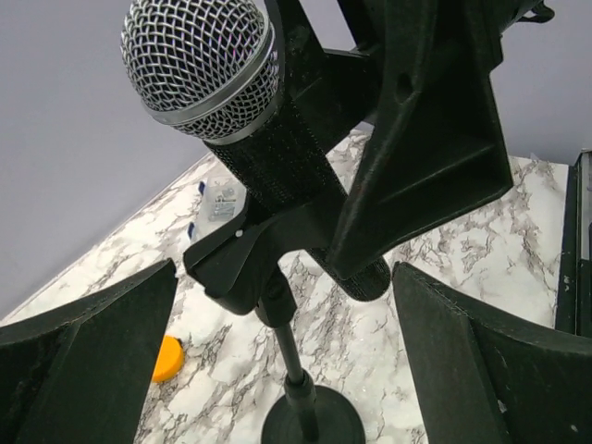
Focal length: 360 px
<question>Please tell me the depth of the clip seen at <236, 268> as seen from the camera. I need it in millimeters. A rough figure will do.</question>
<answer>I'd estimate 160mm.</answer>
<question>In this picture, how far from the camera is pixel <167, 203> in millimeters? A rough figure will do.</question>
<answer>Close to 723mm.</answer>
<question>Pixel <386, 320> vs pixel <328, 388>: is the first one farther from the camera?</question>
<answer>yes</answer>
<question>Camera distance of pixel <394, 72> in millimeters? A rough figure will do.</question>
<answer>Around 118mm.</answer>
